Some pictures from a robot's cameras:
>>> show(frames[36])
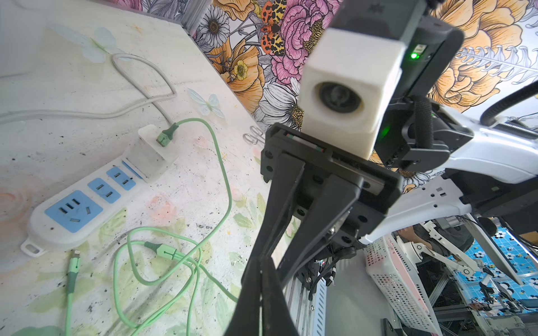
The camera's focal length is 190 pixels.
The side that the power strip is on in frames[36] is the left.
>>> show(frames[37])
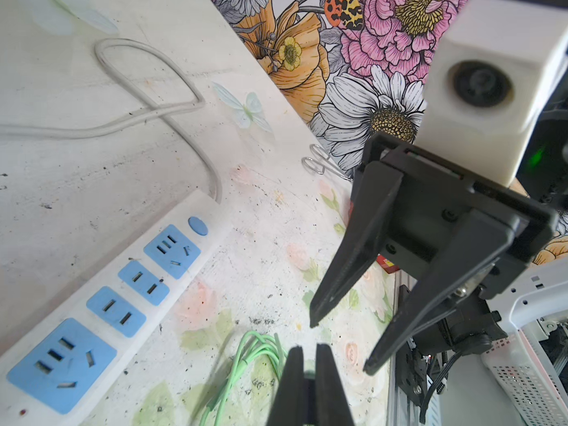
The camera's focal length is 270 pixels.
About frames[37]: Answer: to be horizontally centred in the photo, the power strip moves right.
